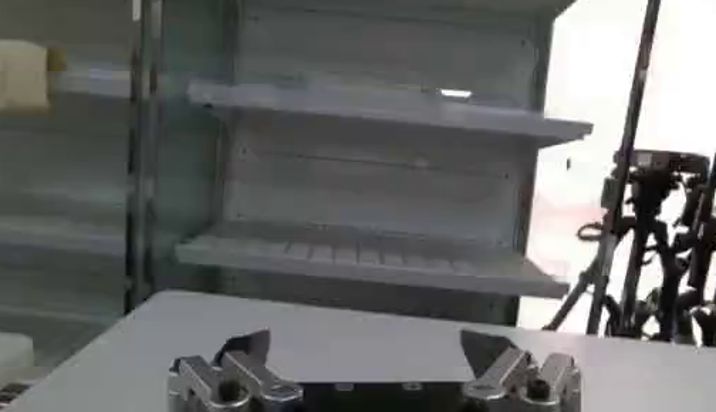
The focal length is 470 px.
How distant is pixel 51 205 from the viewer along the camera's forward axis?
1.326 meters

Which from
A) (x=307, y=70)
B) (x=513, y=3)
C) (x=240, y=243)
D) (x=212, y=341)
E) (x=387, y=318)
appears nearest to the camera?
(x=212, y=341)

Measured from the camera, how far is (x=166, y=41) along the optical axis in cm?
94.3

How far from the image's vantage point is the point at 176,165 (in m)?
1.055

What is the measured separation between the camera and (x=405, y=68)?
55.57 inches

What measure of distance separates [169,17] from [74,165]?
0.711m

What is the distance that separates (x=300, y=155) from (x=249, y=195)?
19.6cm

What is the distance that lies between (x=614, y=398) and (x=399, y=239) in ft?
3.116

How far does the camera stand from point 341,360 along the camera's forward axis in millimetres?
451

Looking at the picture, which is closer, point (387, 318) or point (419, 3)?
point (387, 318)

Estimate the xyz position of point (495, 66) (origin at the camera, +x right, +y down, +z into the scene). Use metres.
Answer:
(0.404, -0.413, 1.418)

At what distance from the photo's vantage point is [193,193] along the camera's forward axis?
3.872ft

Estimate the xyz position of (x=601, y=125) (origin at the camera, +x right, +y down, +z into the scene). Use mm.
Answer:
(811, -266, 1597)

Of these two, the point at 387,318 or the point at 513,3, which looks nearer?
the point at 387,318

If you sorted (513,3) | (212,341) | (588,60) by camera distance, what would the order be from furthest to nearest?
(588,60) → (513,3) → (212,341)

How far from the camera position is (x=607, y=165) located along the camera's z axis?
1487 millimetres

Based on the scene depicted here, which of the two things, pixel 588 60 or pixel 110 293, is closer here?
pixel 110 293

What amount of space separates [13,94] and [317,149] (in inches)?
29.66

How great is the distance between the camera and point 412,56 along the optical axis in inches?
55.42

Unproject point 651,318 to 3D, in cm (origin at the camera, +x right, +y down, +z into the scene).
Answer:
(73.9, 28.6, 119.1)

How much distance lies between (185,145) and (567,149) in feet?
3.658

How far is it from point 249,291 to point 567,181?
103.7cm

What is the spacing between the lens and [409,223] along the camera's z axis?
4.675ft
